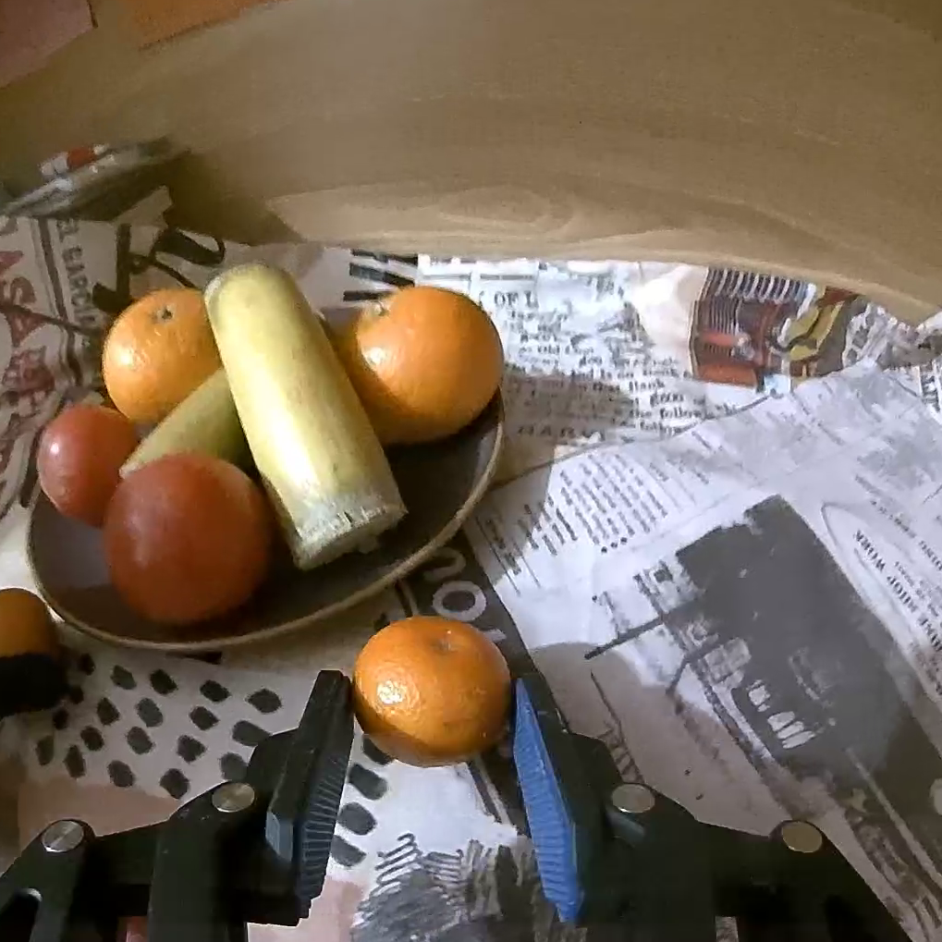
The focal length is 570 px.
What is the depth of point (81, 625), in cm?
15.3
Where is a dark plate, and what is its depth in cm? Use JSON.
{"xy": [444, 495], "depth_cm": 17.8}
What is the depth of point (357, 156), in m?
0.274
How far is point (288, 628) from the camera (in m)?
0.148
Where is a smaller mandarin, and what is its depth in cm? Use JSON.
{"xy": [432, 687], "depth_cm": 10.8}
